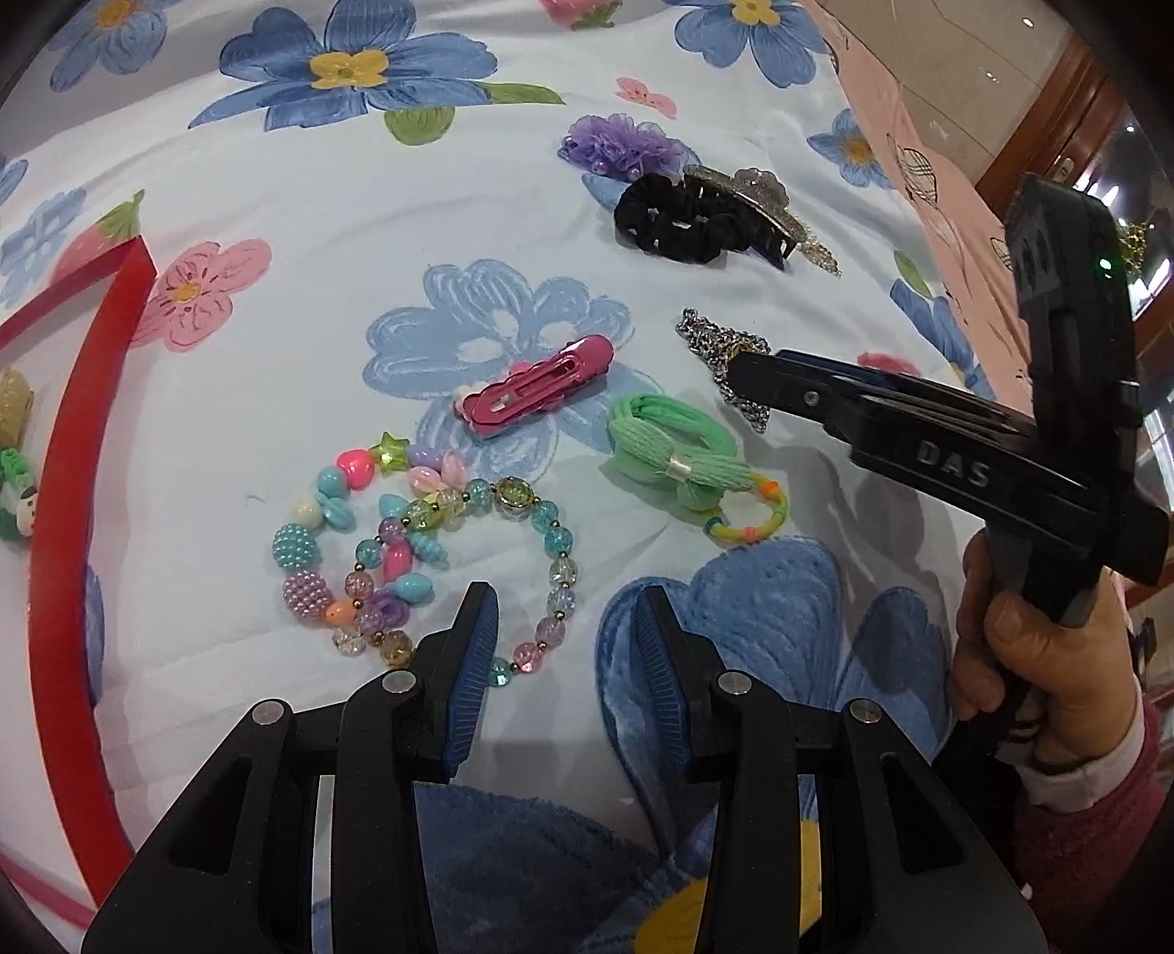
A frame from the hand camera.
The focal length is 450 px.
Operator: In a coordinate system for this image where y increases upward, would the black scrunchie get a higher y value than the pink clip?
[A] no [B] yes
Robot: [B] yes
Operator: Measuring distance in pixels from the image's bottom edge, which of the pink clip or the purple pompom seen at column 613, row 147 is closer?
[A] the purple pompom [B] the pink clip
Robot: [B] the pink clip
